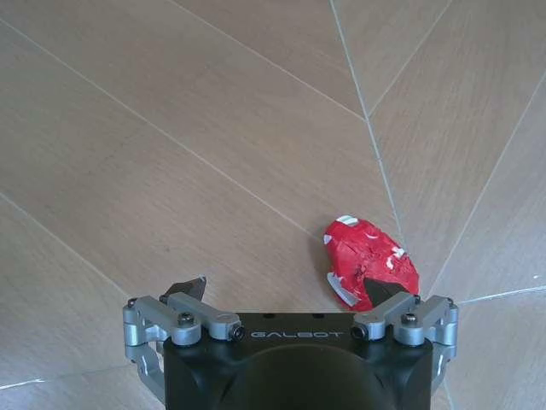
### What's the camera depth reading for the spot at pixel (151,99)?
Depth: 35.4 cm.

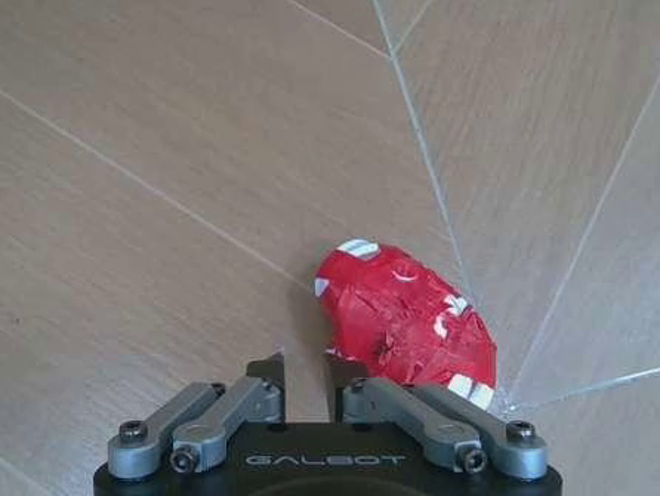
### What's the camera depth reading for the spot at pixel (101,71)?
Depth: 30.3 cm.

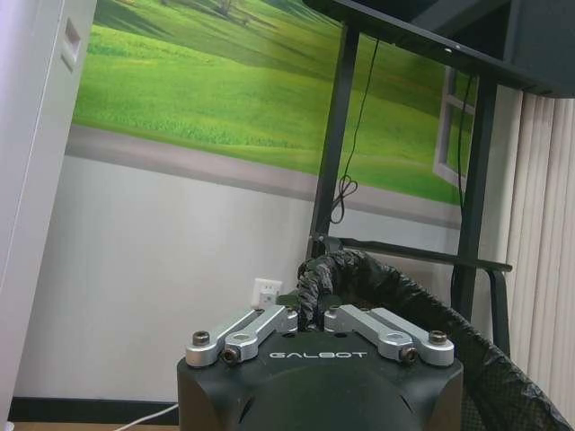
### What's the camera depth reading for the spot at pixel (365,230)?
Depth: 114.8 cm.

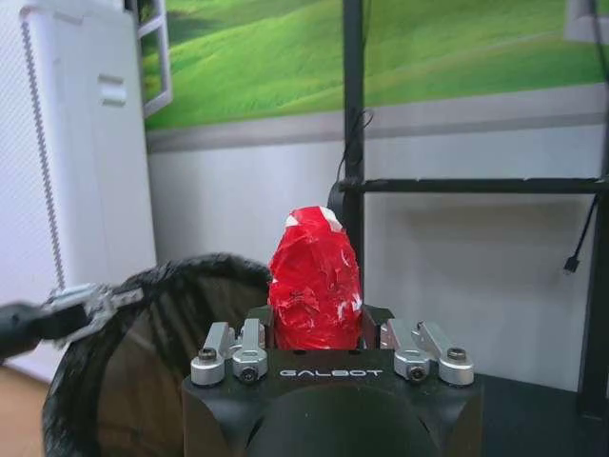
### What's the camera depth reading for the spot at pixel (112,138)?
Depth: 99.9 cm.

